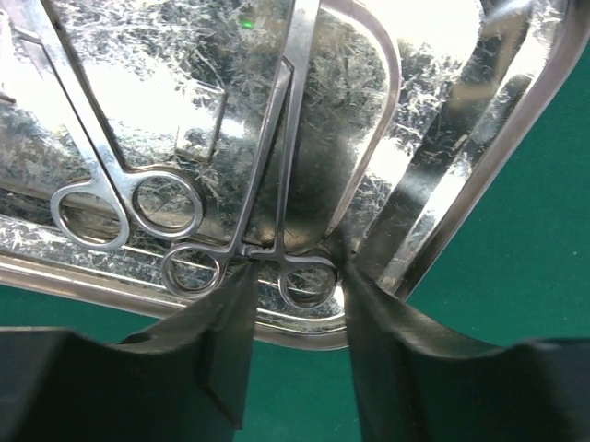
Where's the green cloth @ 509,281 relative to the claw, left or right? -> right
